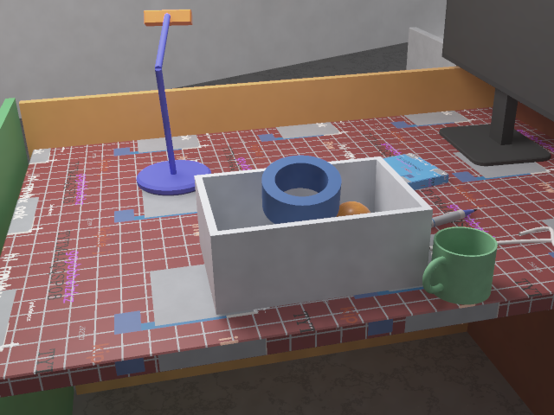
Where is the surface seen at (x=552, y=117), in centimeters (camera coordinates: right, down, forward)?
(49.4, -16.2, 117.6)

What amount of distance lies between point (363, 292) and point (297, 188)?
212 mm

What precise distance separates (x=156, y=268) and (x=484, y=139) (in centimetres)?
80.8

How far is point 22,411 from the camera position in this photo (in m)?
1.144

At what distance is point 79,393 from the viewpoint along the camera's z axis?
5.789 feet

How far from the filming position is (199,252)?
102.9cm

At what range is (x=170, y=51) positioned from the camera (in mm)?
4382

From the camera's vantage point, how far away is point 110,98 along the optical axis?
1.448 m

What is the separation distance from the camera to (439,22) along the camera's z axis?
5.805 m

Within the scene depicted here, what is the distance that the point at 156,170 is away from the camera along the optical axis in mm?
1288

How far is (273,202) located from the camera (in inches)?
35.61

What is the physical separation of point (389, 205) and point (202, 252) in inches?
11.66

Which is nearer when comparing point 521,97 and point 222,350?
point 222,350

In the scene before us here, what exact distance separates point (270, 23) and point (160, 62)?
3803 mm

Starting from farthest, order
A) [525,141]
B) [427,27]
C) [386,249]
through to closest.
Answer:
[427,27] → [525,141] → [386,249]

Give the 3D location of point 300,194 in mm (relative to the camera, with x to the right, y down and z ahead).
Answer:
(38, -20, 1043)

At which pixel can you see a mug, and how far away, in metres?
(460, 270), 0.866 metres

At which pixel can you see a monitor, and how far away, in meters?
(506, 63), 1.320 meters

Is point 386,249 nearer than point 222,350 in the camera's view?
No
